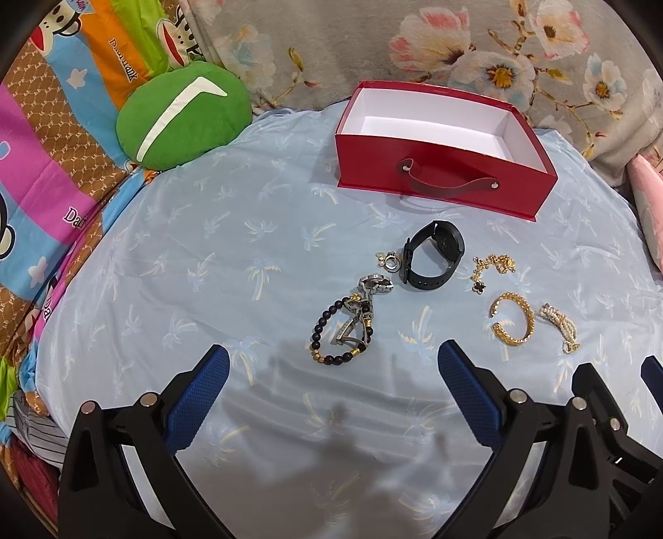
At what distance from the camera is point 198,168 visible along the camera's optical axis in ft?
1.568

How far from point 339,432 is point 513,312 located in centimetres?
21.7

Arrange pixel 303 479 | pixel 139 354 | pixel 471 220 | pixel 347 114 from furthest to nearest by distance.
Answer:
pixel 347 114, pixel 471 220, pixel 139 354, pixel 303 479

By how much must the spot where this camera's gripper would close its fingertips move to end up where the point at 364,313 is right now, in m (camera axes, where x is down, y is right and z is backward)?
(0.007, 0.032, -0.109)

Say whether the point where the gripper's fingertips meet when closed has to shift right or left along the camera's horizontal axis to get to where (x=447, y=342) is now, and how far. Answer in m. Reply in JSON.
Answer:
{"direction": "right", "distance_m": 0.052}

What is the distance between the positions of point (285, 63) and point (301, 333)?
60.8 centimetres

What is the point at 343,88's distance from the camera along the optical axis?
513 millimetres

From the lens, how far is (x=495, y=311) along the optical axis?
0.747 ft

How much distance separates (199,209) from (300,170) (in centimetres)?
18.3

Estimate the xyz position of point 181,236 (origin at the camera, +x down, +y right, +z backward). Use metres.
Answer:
(-0.050, -0.230, -0.341)

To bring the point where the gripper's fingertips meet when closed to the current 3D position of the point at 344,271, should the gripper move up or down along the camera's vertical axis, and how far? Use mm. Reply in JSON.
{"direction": "up", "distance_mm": 33}

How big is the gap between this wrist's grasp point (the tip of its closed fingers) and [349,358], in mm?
98

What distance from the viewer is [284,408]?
194 mm

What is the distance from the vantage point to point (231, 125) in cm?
54.5

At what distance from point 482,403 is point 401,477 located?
0.148 meters

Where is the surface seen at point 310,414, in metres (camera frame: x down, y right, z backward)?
(0.122, -0.017, -0.190)

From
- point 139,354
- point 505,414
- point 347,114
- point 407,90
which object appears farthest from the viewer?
point 407,90

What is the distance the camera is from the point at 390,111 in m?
0.459

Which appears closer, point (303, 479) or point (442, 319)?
point (303, 479)

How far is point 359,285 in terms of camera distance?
0.265 metres

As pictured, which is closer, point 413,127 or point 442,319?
point 442,319

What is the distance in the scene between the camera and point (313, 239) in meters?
0.312

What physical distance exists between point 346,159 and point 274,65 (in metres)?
0.408

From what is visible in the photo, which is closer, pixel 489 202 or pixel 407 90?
pixel 489 202

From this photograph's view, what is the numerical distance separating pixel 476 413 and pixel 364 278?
0.184 metres

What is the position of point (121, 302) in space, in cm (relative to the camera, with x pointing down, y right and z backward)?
(4.7, -30.1, -27.1)

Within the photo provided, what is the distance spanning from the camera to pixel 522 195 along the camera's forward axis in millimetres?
283
